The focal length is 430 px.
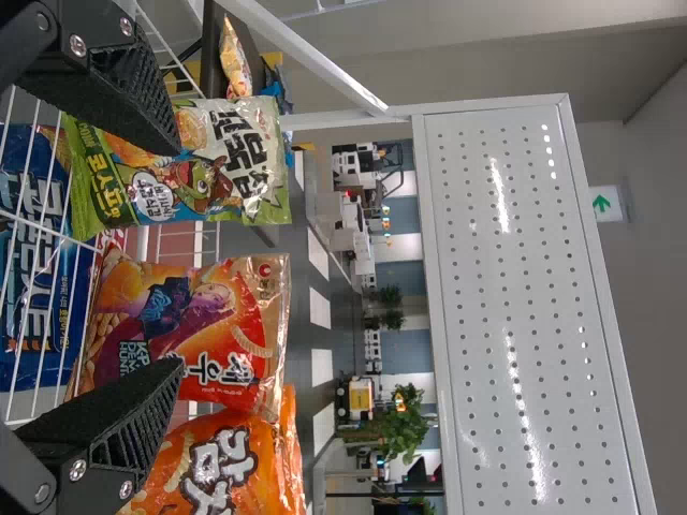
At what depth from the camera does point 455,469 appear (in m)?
0.415

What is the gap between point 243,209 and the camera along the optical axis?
48.7 centimetres

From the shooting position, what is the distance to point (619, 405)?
0.408 m

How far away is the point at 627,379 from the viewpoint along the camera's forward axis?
0.414 meters

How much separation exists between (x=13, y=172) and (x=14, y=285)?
0.113m

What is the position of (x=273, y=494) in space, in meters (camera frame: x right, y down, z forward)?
(-0.070, 0.225, 0.393)

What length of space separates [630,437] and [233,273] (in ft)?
1.375

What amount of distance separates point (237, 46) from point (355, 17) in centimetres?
82.5

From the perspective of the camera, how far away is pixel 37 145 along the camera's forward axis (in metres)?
0.427

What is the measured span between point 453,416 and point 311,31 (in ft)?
6.449

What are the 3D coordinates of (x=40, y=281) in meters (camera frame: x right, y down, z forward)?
(-0.307, 0.027, 0.418)

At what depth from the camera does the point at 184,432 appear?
403 mm

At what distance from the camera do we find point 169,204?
0.440 metres

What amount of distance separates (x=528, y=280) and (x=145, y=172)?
1.357ft

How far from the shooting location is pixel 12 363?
400mm

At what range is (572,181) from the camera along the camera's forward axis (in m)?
0.472

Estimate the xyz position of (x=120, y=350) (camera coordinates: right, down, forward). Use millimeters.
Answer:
(-213, 89, 393)

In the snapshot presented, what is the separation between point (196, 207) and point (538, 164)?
38.5 centimetres
